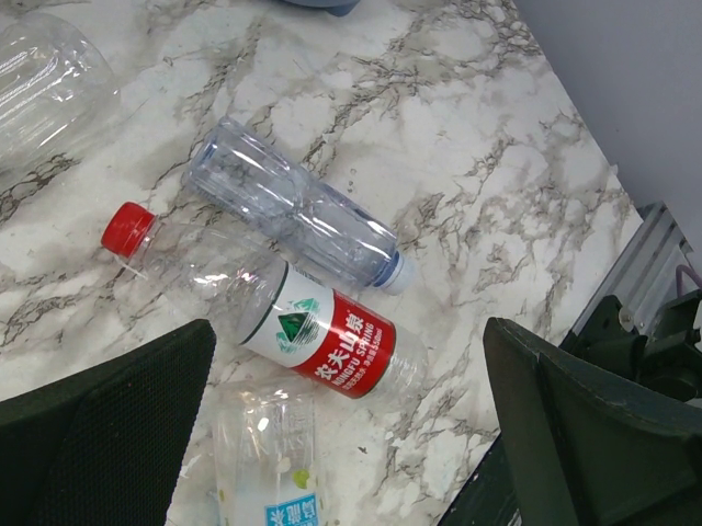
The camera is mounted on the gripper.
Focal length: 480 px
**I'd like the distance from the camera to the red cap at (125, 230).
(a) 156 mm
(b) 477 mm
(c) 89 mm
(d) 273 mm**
d

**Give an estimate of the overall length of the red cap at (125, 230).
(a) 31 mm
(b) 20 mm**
a

